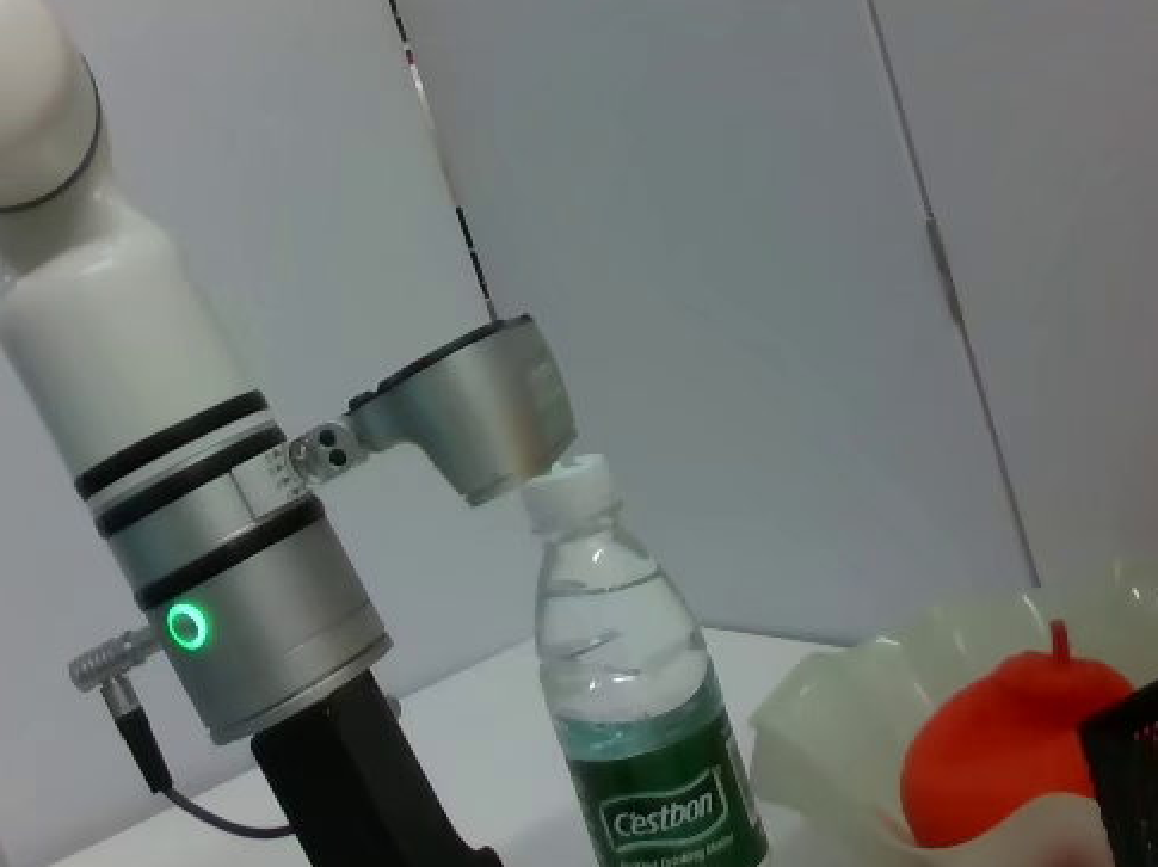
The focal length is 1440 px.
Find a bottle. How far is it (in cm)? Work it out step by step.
Position in the image: (629, 681)
Endpoints: (559, 742), (721, 692)
Span in the image = √((721 − 559)² + (742 − 692)²) = 170 px
Actual span ≈ 5.8 cm
Depth = focal length × actual span / span in the image = 1440 × 5.8 / 170 = 49.1 cm
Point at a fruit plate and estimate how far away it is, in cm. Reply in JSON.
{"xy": [836, 729], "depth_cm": 56.7}
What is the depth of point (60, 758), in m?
0.860
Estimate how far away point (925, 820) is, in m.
0.472
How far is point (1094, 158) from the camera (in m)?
0.553
